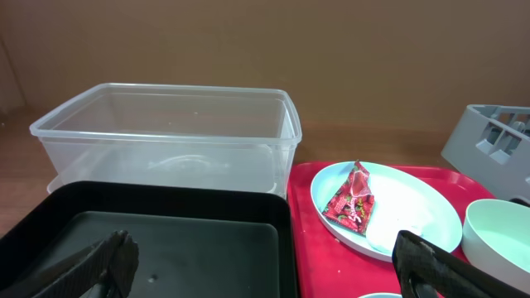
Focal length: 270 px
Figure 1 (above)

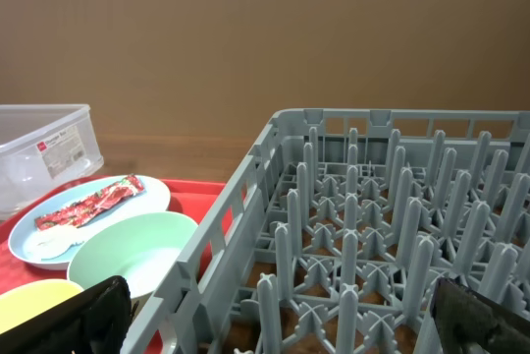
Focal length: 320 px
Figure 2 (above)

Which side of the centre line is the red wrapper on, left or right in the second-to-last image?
Right

